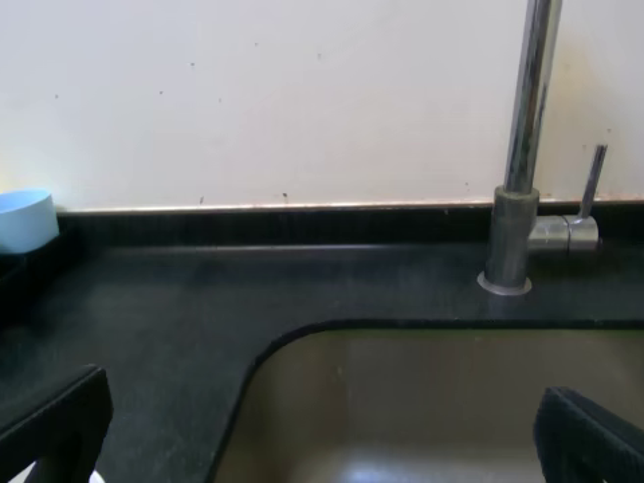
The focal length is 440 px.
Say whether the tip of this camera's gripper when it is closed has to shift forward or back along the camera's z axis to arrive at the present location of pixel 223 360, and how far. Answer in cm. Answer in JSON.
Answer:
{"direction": "forward", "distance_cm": 25.4}

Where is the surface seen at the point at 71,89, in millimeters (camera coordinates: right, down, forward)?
(-282, -172, 495)

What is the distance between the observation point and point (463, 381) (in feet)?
1.260

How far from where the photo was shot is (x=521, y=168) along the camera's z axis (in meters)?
0.394

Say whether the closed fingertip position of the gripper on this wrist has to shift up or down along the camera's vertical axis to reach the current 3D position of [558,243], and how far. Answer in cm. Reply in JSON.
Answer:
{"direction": "up", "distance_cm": 3.4}

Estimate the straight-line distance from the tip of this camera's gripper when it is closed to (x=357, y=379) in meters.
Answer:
0.307

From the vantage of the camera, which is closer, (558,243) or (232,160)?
(558,243)

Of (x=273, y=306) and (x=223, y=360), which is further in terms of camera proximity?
(x=273, y=306)

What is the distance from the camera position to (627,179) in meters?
0.511

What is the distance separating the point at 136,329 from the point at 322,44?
34.0 centimetres

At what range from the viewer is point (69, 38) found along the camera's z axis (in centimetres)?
47.5

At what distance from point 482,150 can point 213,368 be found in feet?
1.200

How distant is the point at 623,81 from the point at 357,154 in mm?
295

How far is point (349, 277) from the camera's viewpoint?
45.1 centimetres

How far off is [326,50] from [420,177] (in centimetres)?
17.4

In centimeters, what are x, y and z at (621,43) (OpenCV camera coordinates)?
(31.4, -20.7, 45.8)

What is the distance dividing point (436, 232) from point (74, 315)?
0.387m

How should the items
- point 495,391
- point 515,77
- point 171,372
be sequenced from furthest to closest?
1. point 515,77
2. point 495,391
3. point 171,372

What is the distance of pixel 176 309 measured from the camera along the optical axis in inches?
16.51

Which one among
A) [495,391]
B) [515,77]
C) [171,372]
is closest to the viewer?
[171,372]

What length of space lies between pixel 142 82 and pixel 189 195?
0.134 metres

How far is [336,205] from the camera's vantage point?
0.503 metres

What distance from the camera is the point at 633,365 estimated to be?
0.377 meters

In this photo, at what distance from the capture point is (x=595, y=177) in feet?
1.317

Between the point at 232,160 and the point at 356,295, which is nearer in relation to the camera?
the point at 356,295

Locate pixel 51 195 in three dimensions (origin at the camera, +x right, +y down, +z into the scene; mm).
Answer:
(-309, -53, 500)

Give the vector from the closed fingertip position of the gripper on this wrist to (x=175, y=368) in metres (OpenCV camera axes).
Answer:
(-0.117, 0.065, 0.250)
